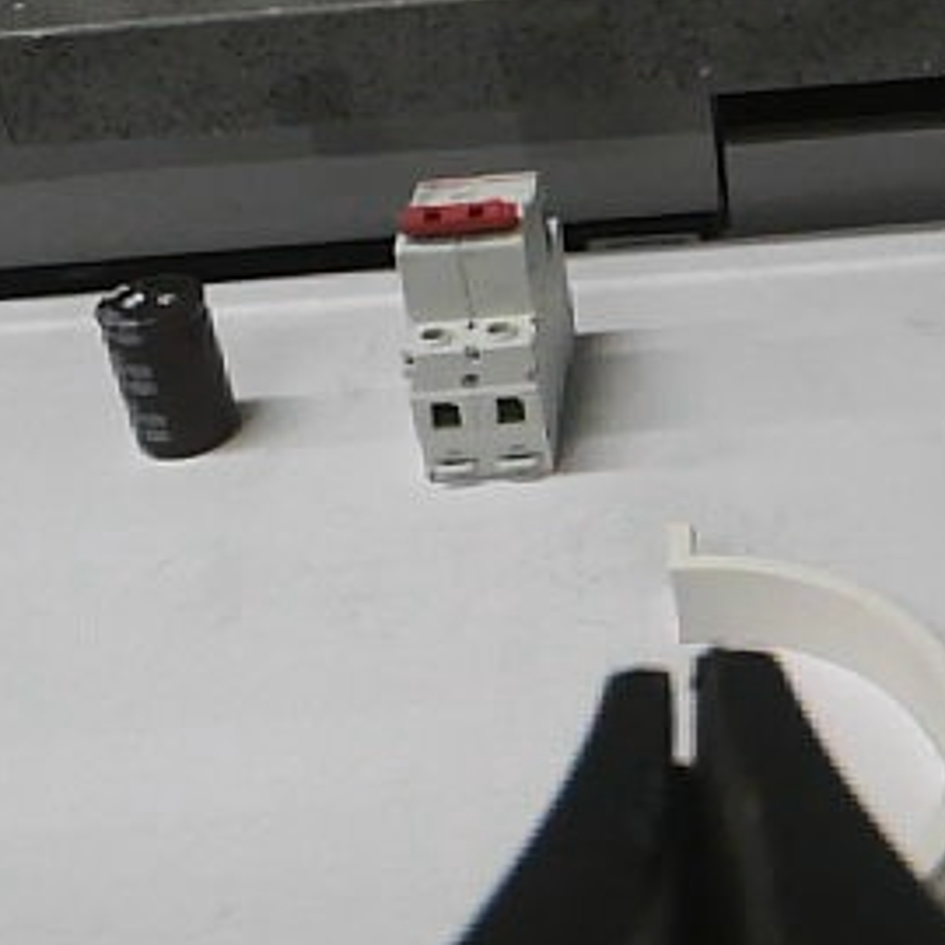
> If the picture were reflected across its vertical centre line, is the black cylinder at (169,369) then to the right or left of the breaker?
right
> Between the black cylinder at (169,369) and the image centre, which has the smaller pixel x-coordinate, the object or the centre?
the object
